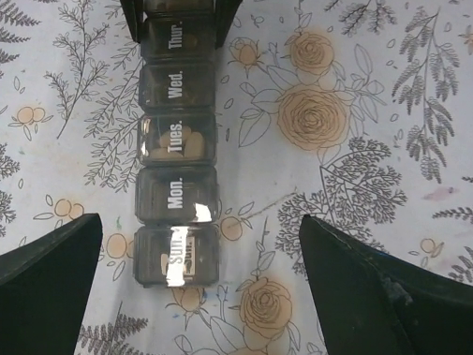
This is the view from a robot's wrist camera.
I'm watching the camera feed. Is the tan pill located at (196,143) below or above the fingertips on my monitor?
above
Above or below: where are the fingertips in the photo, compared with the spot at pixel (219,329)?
above
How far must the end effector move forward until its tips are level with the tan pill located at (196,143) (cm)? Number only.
4.9
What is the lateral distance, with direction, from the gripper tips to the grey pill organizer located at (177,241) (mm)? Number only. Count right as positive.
-11
